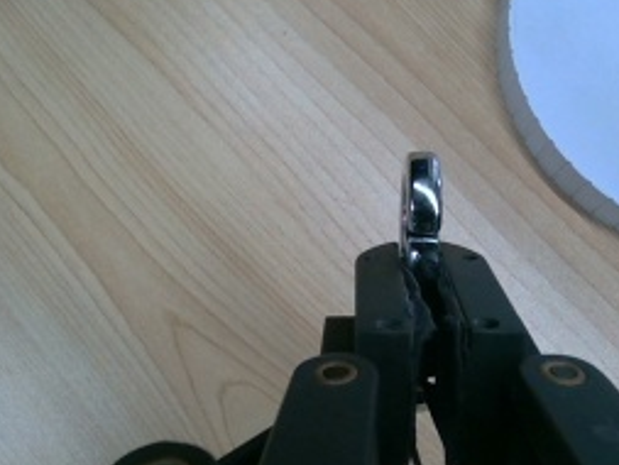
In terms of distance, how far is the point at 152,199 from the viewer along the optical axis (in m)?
0.205

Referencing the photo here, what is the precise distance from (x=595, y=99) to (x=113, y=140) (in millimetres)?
184

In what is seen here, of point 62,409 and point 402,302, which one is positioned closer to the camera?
point 402,302

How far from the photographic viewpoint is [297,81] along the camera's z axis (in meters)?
0.216

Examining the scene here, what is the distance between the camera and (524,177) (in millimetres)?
199

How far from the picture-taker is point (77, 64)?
0.223 metres

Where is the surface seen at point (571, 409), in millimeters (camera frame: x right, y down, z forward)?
(32, 22, 61)

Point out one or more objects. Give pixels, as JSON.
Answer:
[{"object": "small shiny metal ring", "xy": [422, 201]}]

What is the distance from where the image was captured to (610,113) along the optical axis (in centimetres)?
19.1

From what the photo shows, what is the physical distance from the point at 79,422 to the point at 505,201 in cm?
16.9

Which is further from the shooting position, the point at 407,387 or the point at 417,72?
the point at 417,72

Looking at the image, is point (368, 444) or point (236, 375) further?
point (236, 375)

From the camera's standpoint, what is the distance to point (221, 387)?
0.184 metres

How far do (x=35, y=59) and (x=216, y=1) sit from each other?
0.074m

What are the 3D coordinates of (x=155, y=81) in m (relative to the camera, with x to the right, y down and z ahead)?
(-0.059, -0.059, 0.219)

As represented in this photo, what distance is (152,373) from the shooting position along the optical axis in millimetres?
187

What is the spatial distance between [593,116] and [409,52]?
3.00 inches

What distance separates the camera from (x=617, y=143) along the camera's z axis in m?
0.188
